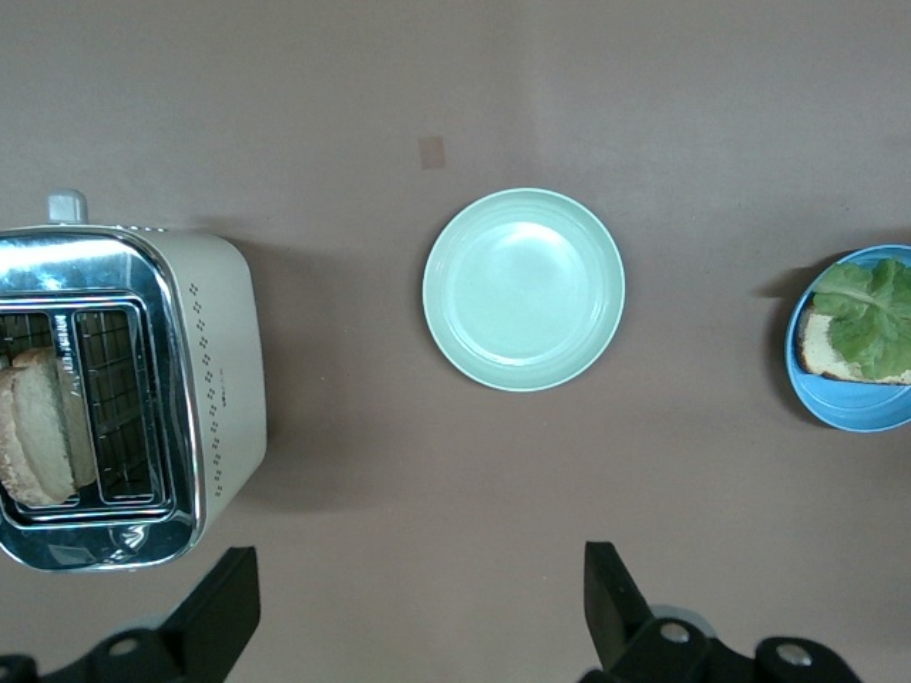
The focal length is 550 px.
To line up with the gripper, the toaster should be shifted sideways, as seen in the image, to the right.
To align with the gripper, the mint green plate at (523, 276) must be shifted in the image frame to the left.
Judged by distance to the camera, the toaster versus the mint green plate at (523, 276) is closer.
